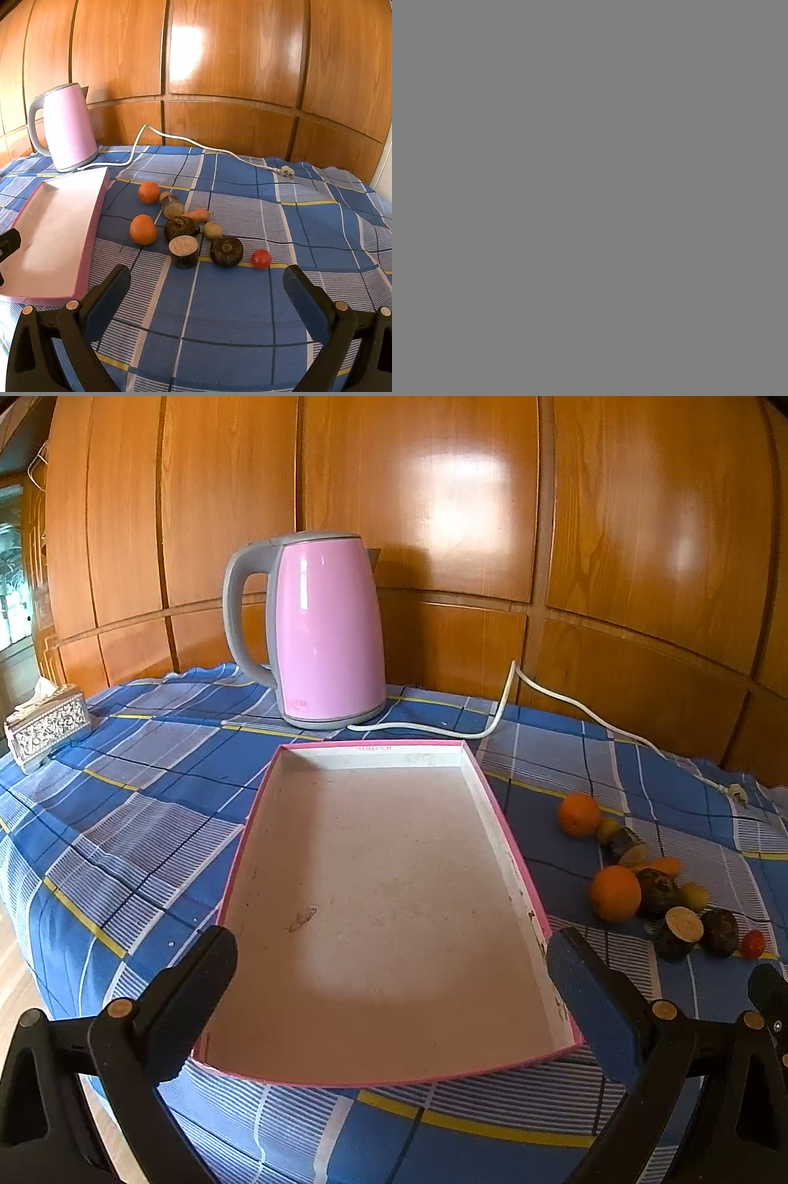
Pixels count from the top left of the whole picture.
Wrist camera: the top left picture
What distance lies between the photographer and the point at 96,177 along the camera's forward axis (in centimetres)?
36.1

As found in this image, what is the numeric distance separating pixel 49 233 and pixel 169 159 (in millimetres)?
323

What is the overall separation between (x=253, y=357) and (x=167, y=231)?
0.184m

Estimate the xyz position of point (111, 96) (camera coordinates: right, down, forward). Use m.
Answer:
(-0.273, -0.323, 0.487)

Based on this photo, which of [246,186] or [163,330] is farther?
[246,186]

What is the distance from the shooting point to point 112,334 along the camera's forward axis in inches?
5.15

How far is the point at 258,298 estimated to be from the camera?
17.5 centimetres

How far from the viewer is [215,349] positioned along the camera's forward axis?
127 millimetres

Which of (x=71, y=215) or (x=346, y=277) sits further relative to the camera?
(x=71, y=215)

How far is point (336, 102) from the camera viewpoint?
1.215 ft

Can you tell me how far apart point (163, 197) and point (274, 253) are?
0.188 m

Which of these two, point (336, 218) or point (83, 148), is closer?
point (336, 218)

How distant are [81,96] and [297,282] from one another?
0.559 m

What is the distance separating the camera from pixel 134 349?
0.120 meters

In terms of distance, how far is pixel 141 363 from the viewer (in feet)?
0.362

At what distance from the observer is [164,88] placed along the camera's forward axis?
1.538 feet

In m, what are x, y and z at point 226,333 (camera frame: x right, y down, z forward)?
(0.028, 0.132, 0.141)
